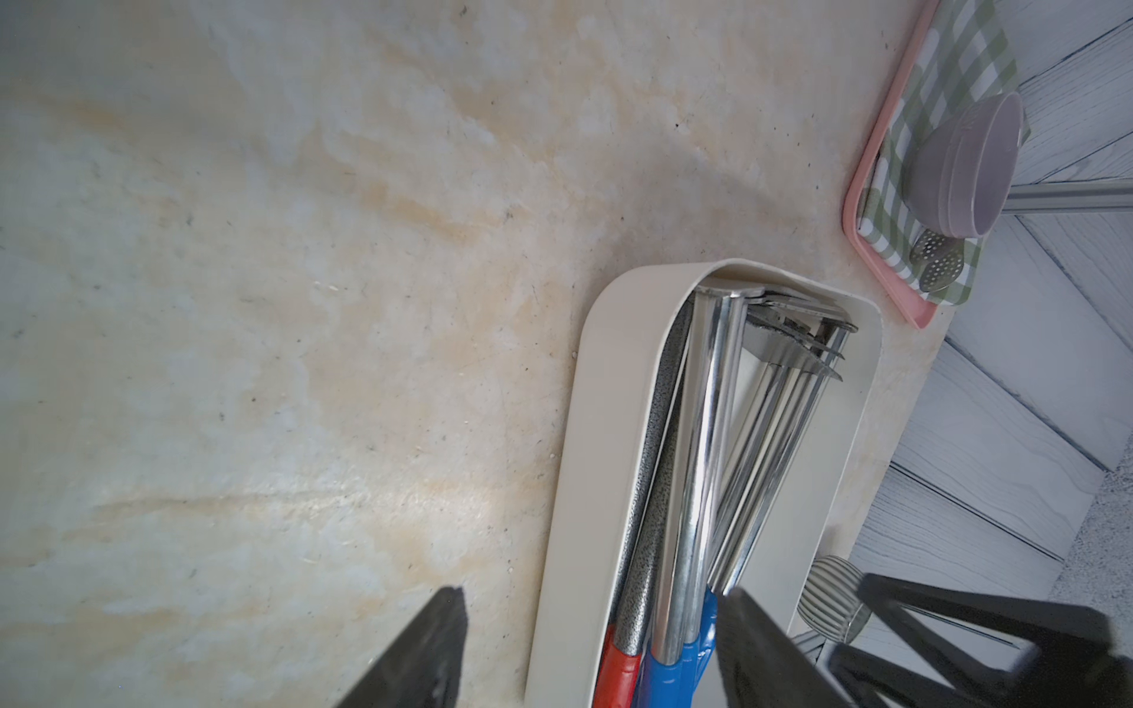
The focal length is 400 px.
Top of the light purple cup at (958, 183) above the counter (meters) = 0.07
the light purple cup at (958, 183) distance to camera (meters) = 0.36
